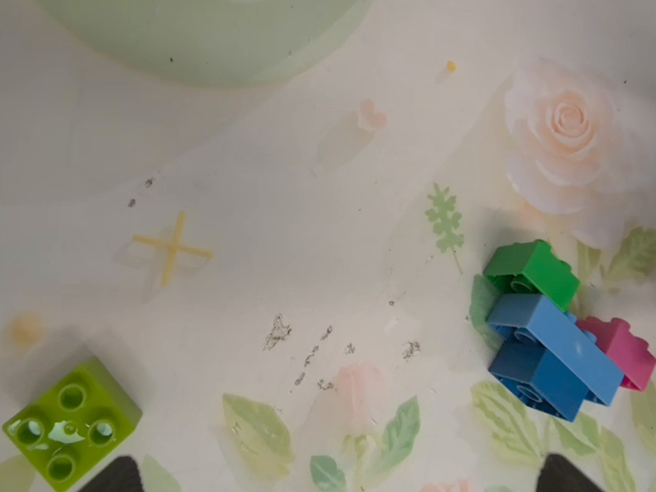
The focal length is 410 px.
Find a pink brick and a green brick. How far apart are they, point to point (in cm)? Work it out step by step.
Pink brick: pixel (623, 347), depth ≈ 22.0 cm
Green brick: pixel (525, 268), depth ≈ 21.2 cm
Difference in the image plane ≈ 6.9 cm
Depth difference = 22.0 − 21.2 = 0.8 cm
Total distance = √(difference in the image plane² + depth difference²) = √(6.9² + 0.8²) = 6.9 cm
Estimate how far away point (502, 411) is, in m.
0.230
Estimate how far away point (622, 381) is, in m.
0.225
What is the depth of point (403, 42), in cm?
23.4
